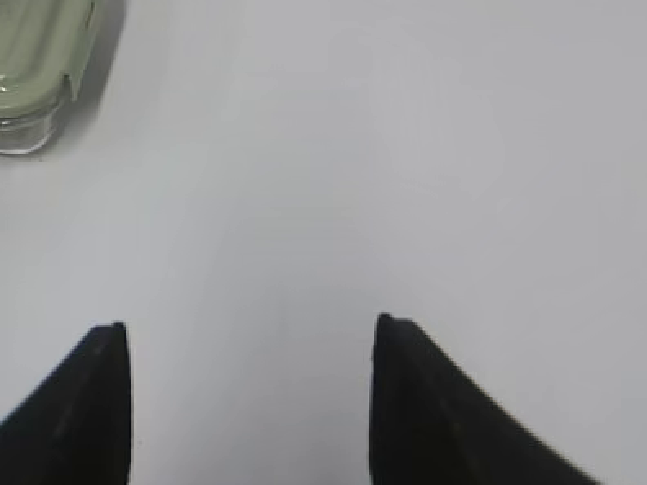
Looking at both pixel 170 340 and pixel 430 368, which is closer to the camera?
pixel 430 368

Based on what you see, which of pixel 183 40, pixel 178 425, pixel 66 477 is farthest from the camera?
pixel 183 40

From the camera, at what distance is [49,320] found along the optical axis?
36.1 cm

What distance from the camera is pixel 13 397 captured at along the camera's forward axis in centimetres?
34.1

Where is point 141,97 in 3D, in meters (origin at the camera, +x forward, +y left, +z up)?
(0.436, 0.101, 0.081)

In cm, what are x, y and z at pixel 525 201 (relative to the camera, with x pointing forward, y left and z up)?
(43.9, -10.7, 2.2)

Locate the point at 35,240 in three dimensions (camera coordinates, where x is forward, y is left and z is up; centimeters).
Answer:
(38.1, 14.0, 0.1)

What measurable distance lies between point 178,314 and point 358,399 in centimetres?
9.1

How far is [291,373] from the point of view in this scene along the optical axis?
14.50 inches

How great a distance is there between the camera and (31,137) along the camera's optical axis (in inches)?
14.82

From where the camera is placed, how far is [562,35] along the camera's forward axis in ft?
1.681

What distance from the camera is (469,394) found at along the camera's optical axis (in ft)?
0.322

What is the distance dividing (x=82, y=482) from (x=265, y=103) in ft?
1.231

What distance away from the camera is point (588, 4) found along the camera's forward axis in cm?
53.2

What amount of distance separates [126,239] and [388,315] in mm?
133

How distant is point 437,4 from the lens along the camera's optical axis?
512 mm

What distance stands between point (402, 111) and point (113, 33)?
0.572 feet

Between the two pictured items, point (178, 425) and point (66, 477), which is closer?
point (66, 477)

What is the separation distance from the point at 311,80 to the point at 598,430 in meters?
0.236

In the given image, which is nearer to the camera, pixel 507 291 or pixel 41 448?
pixel 41 448

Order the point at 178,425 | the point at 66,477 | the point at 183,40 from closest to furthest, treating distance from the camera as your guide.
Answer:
the point at 66,477, the point at 178,425, the point at 183,40

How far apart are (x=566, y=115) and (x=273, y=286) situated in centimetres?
20.9

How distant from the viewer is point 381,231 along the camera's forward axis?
0.415 meters
